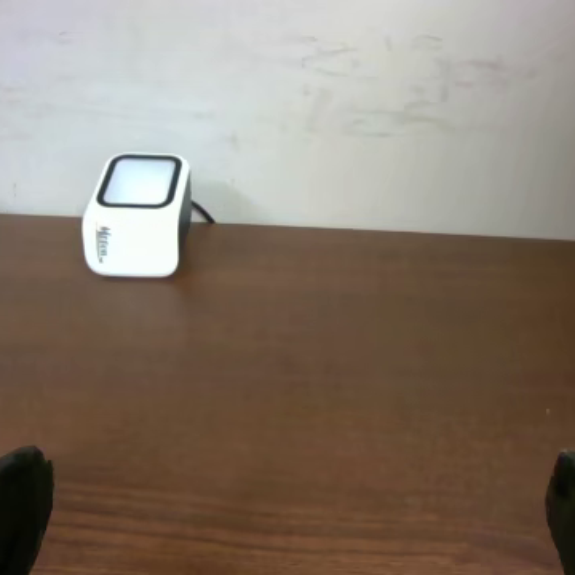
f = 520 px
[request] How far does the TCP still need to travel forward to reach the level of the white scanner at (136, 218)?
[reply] Approx. 39.1 centimeters.
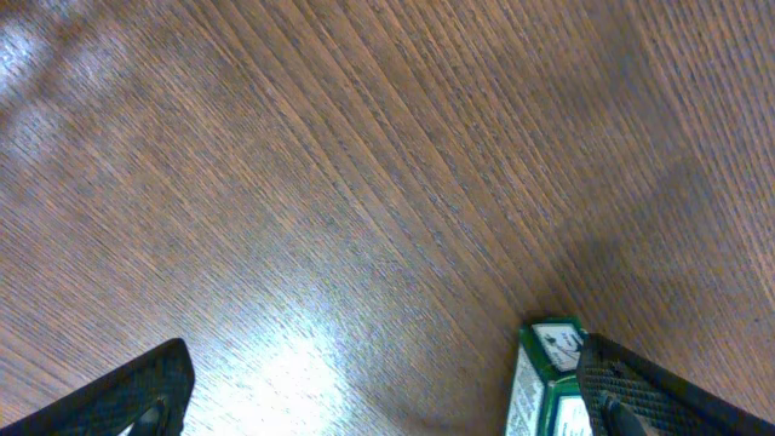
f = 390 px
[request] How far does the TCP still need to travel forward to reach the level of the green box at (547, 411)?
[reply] Approx. 1.9 centimeters.
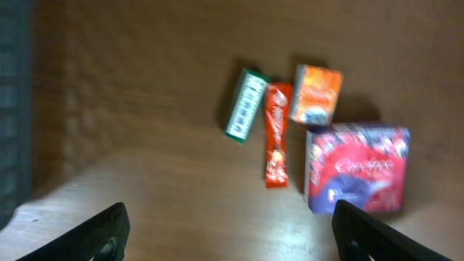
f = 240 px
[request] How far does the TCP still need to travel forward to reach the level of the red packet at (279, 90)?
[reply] Approx. 24.6 centimeters.
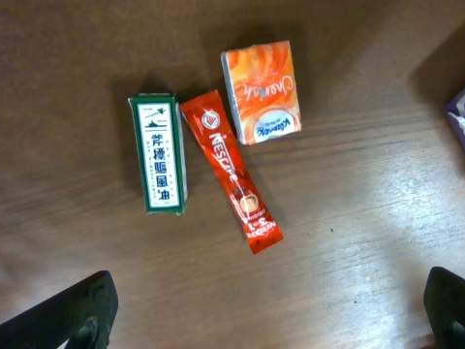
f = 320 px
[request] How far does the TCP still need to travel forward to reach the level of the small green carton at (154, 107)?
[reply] Approx. 16.4 centimeters.
